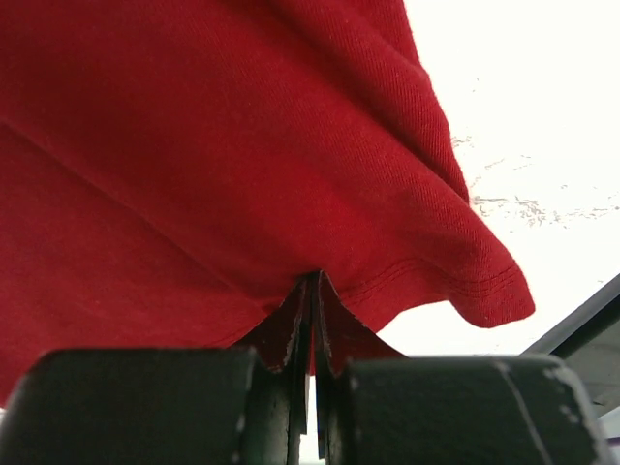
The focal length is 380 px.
Prompt: Quick one: depth of the red cloth at <193, 145>? Tell me briefly.
Response: Along the camera's viewing axis, the red cloth at <193, 145> is 0.104 metres out.

Prompt: Quick one: depth of the surface at <55, 277>? Tell me briefly.
Response: Along the camera's viewing axis, the surface at <55, 277> is 0.128 metres out.

Prompt: Quick one: depth of the surface at <281, 311>? Tell me briefly.
Response: Along the camera's viewing axis, the surface at <281, 311> is 0.102 metres out.

Prompt: Quick one: depth of the surface at <234, 57>? Tell me briefly.
Response: Along the camera's viewing axis, the surface at <234, 57> is 0.090 metres out.

